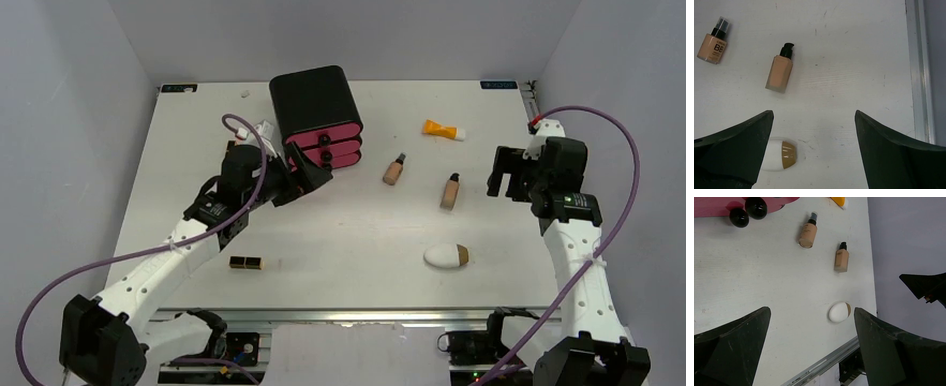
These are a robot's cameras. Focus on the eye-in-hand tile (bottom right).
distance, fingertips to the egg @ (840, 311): 36 cm
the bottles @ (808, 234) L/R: left
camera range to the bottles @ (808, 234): 38 cm
